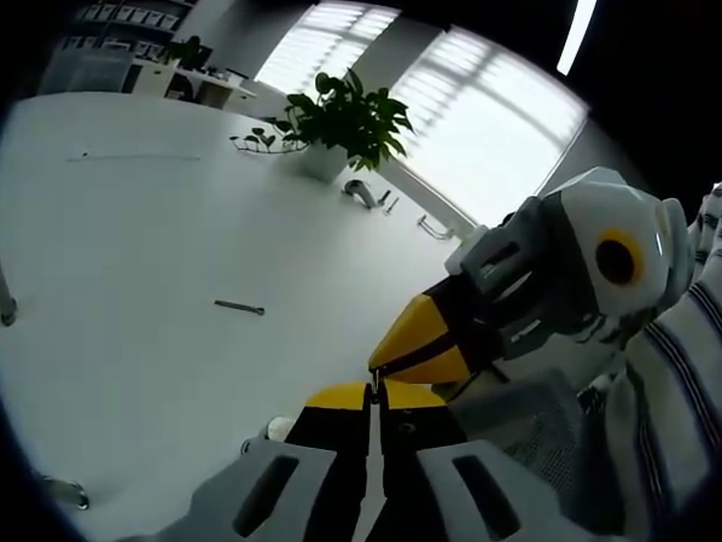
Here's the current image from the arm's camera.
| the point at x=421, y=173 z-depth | 87 inches. |
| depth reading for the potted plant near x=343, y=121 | 26 inches. |
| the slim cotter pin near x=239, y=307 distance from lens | 9 inches. |
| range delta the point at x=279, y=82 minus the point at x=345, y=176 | 67 inches. |
